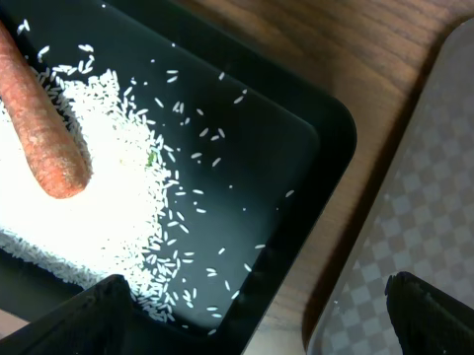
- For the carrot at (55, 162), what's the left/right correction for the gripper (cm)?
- Left 11.1 cm
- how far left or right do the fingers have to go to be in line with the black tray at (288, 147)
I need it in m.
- Right 0.022 m
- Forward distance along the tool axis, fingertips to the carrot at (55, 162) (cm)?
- 9.1 cm
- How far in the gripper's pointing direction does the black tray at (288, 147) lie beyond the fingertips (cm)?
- 13.5 cm
